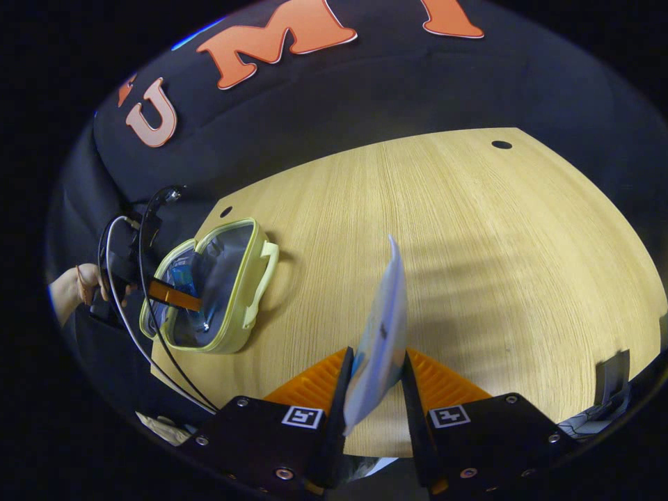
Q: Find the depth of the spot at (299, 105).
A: 17.8 inches
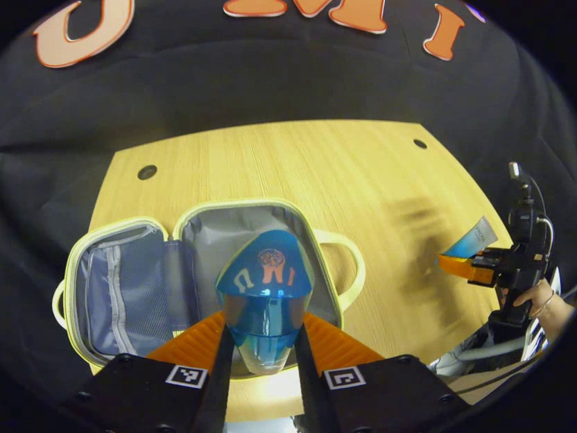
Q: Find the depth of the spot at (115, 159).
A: 19.1 inches
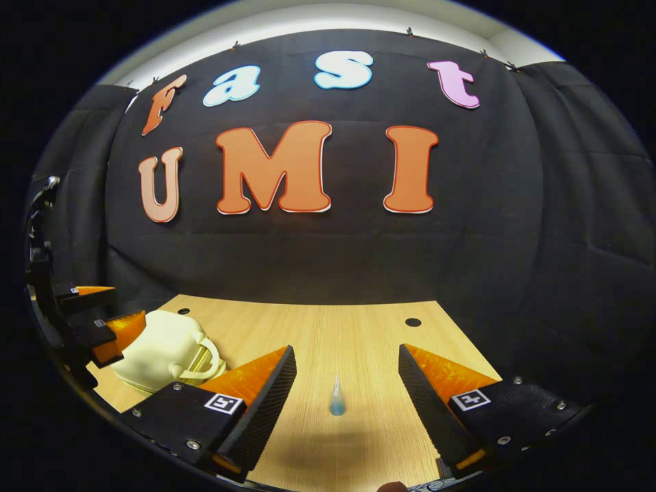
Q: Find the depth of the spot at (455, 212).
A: 24.1 inches
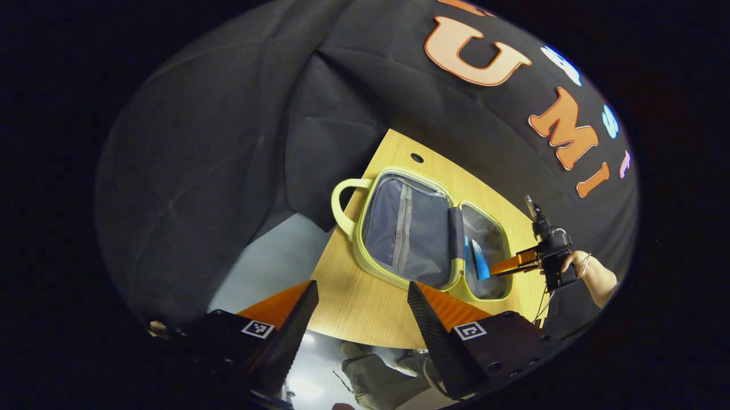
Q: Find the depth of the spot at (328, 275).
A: 11.1 inches
